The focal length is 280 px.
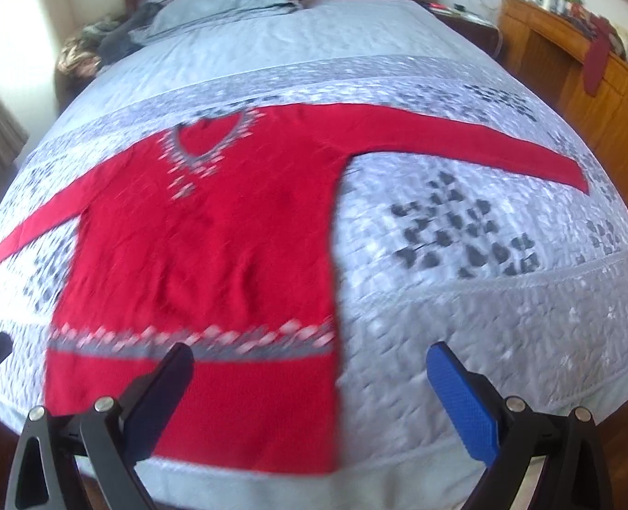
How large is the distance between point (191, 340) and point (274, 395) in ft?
0.324

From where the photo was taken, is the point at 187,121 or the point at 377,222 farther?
the point at 187,121

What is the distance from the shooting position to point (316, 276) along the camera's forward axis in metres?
0.276

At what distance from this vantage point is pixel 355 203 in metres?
0.321

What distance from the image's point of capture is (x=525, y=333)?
222 mm

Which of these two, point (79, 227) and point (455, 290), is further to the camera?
point (79, 227)

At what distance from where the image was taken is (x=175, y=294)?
0.278 meters

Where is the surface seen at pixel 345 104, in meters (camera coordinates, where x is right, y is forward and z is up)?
(0.056, 0.447, 0.266)

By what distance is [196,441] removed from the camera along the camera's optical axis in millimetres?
200

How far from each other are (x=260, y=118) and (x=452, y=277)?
404mm

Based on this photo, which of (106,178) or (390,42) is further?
(390,42)

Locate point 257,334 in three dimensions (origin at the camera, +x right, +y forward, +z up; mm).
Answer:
(-52, 250, -73)

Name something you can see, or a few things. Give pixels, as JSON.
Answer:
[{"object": "wooden cabinet", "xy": [607, 103]}]

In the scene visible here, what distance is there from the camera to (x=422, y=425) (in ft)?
0.644

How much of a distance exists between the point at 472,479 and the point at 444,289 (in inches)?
7.59

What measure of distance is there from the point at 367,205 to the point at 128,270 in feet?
0.992

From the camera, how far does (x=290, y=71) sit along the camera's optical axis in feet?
1.863

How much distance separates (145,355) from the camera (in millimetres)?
241
